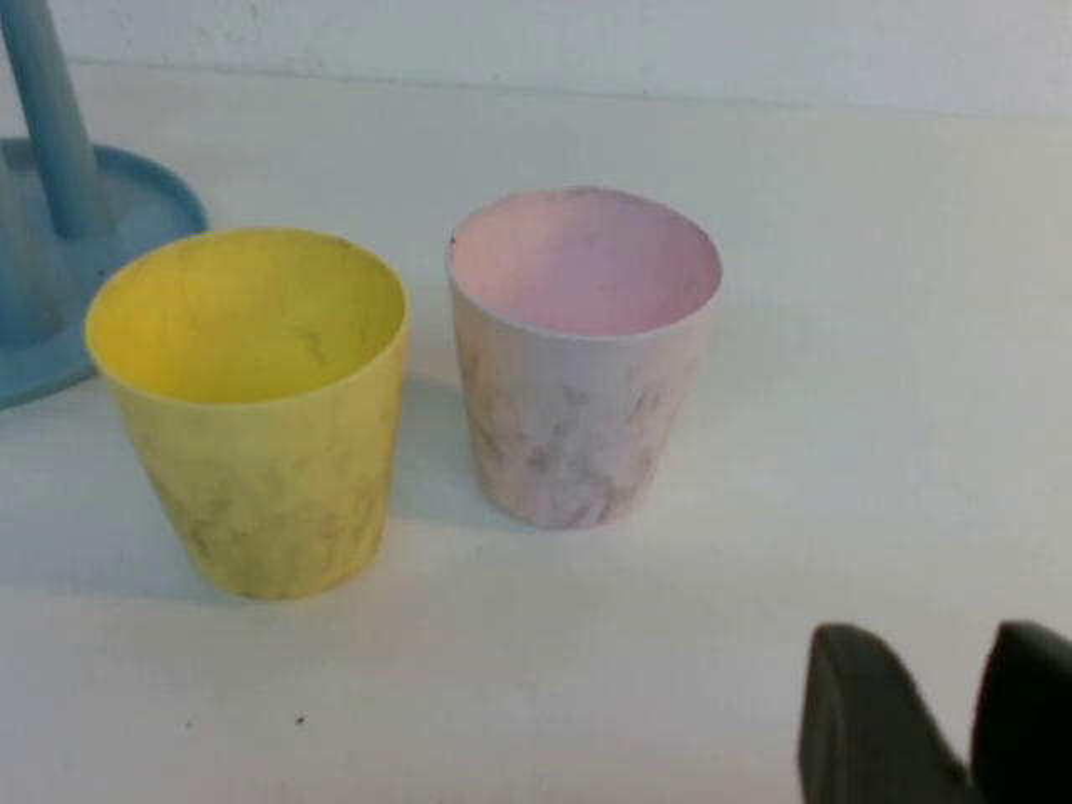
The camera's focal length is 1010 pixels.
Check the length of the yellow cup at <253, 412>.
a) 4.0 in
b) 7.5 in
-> a
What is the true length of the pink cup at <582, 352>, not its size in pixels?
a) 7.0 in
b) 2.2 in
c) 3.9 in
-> c
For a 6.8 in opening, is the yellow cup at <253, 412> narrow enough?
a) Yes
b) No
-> a
